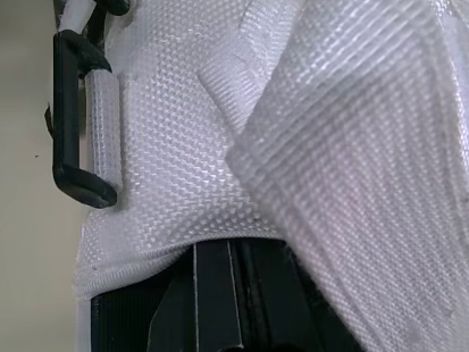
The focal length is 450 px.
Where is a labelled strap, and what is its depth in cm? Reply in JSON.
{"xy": [346, 152], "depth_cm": 5.8}
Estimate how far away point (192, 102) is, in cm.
8.4
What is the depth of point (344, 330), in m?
0.06
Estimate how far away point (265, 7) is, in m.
0.09
